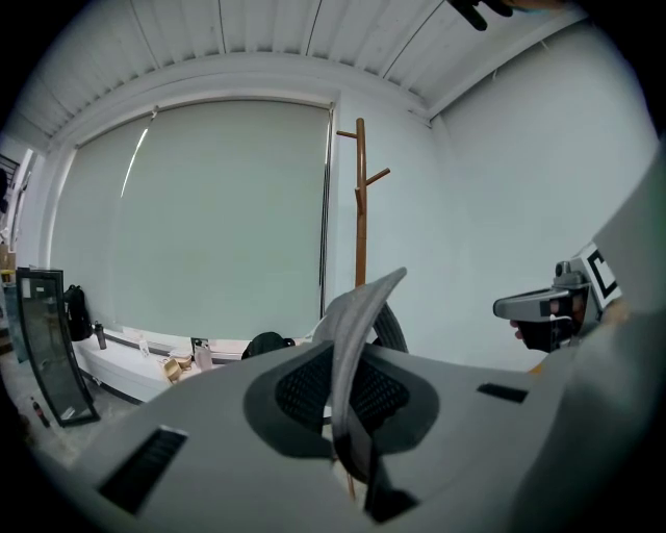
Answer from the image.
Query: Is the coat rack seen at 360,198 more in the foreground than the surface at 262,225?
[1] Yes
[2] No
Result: 1
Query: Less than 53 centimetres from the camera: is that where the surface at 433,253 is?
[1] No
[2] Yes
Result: 1
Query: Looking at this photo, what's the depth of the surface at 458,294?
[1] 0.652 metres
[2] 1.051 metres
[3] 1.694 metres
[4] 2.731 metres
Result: 2
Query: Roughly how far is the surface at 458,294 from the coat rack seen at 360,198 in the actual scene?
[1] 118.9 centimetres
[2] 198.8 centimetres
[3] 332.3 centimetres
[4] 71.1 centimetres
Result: 1
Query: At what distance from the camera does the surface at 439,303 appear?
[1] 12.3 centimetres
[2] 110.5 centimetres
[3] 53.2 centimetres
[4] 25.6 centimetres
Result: 2
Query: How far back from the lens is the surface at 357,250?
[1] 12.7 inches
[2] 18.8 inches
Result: 2
